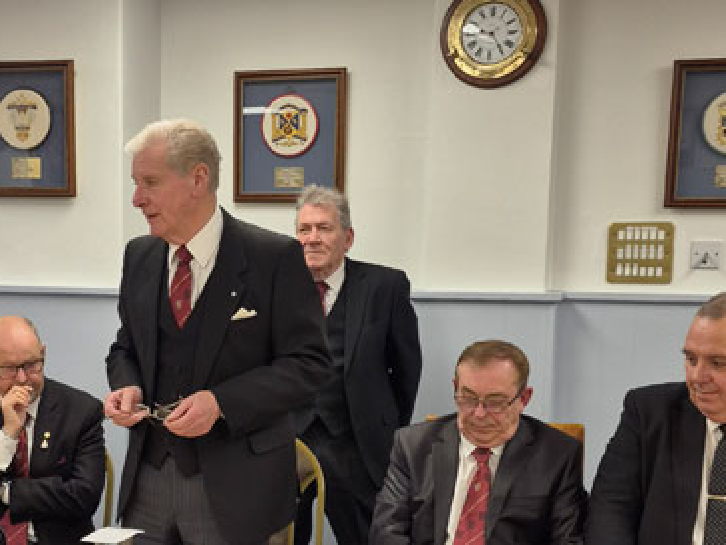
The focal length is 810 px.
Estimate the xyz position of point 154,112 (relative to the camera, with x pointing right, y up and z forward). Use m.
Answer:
(-0.90, 0.69, 3.45)

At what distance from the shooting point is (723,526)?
189cm

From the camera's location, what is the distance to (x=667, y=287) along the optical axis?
10.5 ft

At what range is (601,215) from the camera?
3.24 m

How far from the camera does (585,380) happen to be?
3.26 metres

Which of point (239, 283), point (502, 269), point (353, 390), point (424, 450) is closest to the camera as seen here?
point (239, 283)

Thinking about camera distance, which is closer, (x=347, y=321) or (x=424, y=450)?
(x=424, y=450)

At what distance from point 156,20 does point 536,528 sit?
2.57m

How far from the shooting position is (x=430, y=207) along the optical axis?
10.5 ft

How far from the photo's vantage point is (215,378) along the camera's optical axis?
67.0 inches

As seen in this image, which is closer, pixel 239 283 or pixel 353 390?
pixel 239 283

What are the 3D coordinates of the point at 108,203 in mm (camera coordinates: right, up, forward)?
(-1058, 286, 3307)

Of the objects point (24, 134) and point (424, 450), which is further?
point (24, 134)

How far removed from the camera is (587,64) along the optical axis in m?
3.20

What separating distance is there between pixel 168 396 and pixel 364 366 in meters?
1.05

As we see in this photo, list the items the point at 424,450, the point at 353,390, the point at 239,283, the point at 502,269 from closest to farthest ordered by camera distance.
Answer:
the point at 239,283
the point at 424,450
the point at 353,390
the point at 502,269

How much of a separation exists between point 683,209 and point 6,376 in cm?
248

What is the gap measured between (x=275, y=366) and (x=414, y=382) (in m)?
1.19

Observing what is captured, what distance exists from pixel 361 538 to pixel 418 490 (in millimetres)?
725

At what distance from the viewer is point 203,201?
1.71 m

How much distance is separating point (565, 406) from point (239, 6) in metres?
2.11

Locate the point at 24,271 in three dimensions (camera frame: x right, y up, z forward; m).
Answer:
(-1.45, 0.00, 3.39)

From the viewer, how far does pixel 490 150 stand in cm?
313
